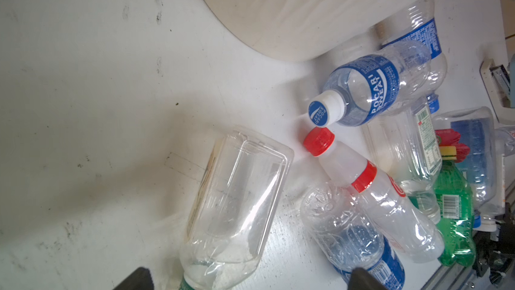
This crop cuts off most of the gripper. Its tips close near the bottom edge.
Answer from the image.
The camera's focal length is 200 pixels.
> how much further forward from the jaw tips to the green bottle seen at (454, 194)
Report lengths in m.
0.169 metres
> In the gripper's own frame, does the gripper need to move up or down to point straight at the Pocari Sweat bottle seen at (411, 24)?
up
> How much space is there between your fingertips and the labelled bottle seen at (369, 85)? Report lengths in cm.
18.8 centimetres
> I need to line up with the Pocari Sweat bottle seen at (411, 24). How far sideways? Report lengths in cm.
right by 19.8 centimetres
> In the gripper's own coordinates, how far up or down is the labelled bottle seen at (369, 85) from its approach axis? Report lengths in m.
up by 0.064 metres
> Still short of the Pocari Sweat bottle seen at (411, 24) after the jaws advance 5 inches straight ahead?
yes
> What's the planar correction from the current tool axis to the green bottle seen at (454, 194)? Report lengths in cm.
right by 28.1 centimetres, then down by 7.2 centimetres
